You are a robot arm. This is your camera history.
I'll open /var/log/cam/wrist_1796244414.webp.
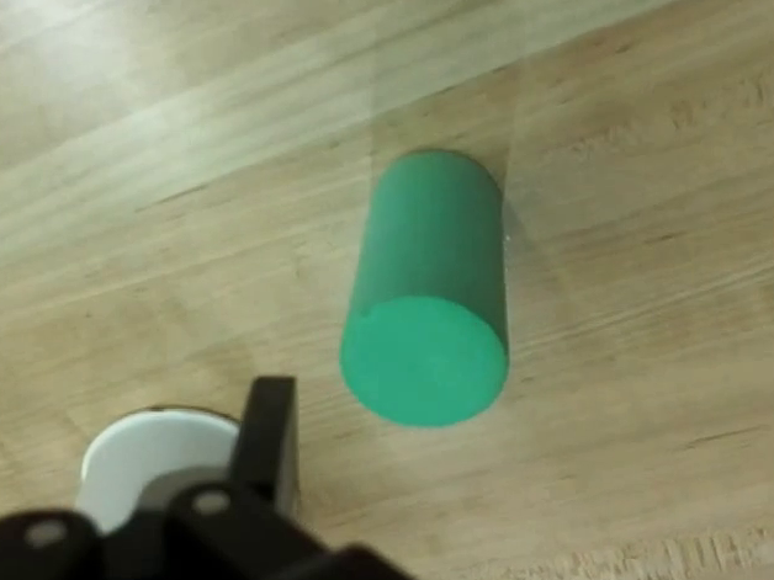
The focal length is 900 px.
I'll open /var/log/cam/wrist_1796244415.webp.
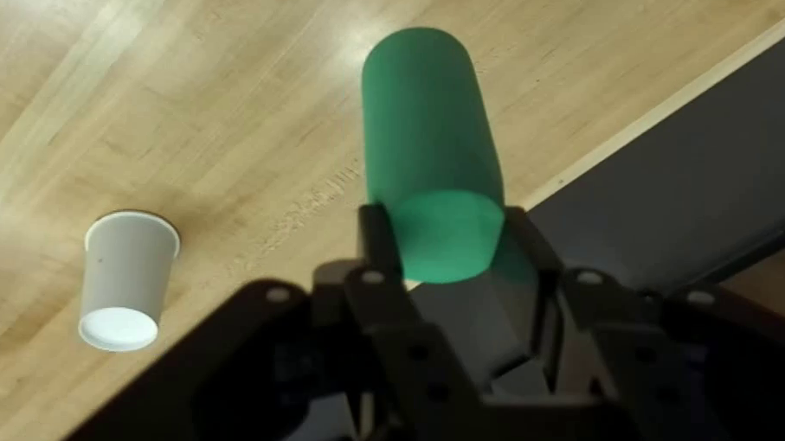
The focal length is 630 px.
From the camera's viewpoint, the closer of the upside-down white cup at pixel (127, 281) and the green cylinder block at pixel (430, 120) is the green cylinder block.
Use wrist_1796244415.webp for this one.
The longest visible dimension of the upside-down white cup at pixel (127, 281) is 112 mm.
